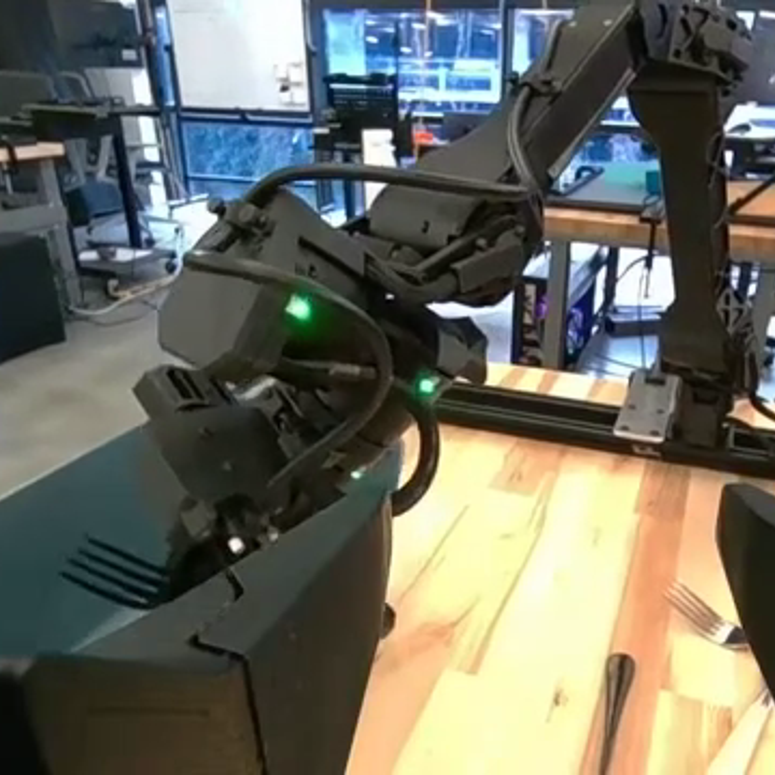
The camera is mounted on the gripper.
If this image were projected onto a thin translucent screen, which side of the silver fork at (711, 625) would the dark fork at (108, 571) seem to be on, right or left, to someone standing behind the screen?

right

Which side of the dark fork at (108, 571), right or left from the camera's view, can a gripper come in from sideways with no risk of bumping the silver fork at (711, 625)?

left

